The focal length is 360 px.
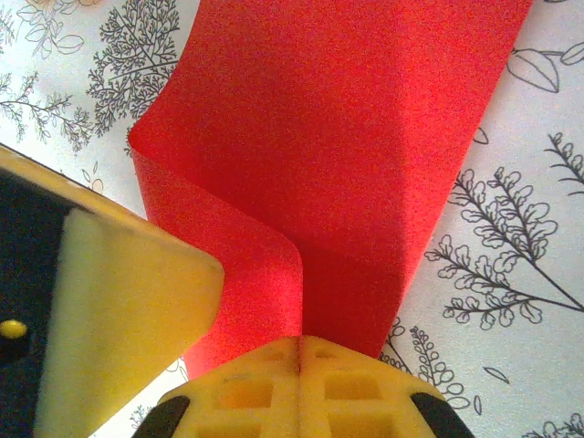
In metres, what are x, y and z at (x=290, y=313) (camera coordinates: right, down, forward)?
(-0.001, 0.025, 0.096)

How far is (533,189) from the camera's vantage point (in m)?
0.072

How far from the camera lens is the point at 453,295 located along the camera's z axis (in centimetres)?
7.9

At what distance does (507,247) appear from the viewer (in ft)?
0.243

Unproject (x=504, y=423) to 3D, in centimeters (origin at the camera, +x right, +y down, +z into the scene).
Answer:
(4.4, 4.3, 7.3)

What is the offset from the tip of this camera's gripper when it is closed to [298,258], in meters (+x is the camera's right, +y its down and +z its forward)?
(0.000, -0.025, 0.002)

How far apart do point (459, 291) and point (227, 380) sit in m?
0.053

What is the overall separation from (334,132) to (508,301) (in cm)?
5.5

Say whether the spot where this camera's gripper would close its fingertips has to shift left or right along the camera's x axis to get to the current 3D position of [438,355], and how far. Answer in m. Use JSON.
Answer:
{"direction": "right", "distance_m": 0.031}

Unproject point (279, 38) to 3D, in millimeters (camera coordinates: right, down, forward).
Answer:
(-4, -50, 98)

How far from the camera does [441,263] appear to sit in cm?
8.0

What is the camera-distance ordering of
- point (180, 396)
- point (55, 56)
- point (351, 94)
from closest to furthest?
point (180, 396)
point (351, 94)
point (55, 56)

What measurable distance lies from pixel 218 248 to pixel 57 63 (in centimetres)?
12.7

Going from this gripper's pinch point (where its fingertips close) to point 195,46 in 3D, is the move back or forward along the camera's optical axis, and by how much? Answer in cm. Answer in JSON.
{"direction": "forward", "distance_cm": 2.2}

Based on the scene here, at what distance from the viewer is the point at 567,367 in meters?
0.069

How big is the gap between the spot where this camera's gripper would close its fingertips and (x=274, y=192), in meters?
0.044

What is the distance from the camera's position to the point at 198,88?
0.114m

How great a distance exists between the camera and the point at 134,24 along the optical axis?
0.439ft

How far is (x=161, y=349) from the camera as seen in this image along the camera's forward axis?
0.063 metres

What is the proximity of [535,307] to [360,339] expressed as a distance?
0.125 feet

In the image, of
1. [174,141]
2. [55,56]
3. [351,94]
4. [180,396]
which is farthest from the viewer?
[55,56]

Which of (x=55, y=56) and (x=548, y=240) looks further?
(x=55, y=56)

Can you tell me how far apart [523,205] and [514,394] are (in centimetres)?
3.9

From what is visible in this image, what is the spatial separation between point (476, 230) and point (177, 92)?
10.0cm

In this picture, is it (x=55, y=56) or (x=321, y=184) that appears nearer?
(x=321, y=184)

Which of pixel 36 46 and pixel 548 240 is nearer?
pixel 548 240

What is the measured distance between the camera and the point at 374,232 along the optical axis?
0.086 m
